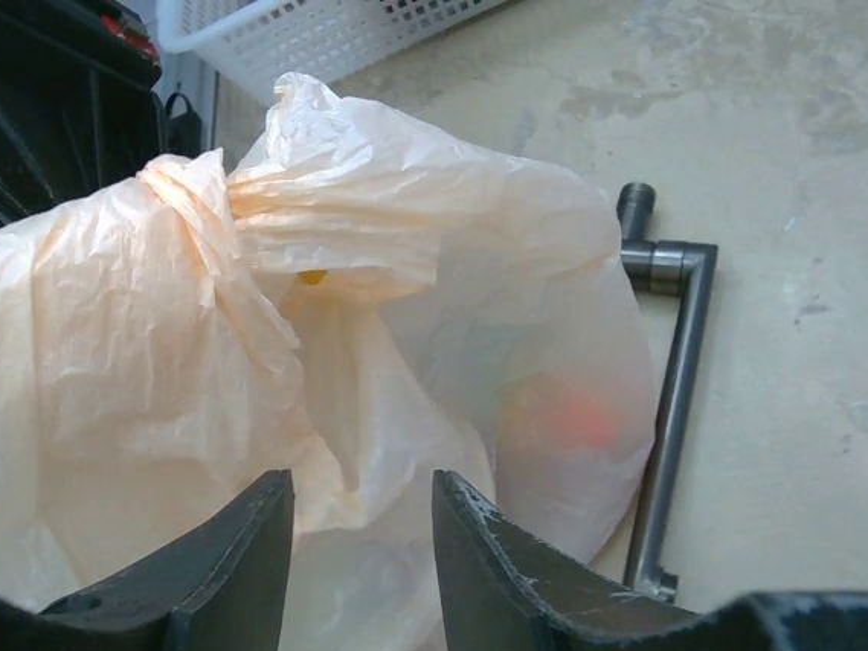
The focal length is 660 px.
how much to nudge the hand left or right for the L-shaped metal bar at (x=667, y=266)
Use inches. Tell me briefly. I'd say 6.2 inches right.
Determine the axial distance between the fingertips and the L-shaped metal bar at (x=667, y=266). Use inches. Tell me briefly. Approx. 7.5 inches.
